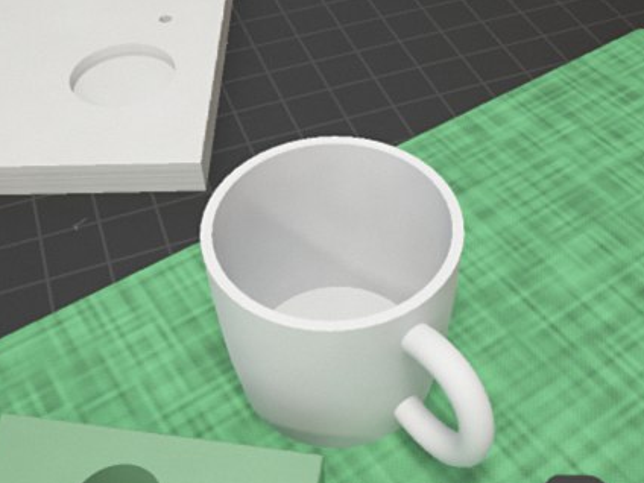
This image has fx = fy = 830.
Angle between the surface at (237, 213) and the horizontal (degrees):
89
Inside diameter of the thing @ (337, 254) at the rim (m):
0.07
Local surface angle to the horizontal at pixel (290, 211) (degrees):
88
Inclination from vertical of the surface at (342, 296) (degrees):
90
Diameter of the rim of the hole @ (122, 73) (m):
0.05
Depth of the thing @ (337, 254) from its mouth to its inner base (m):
0.07
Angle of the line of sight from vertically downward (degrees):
42
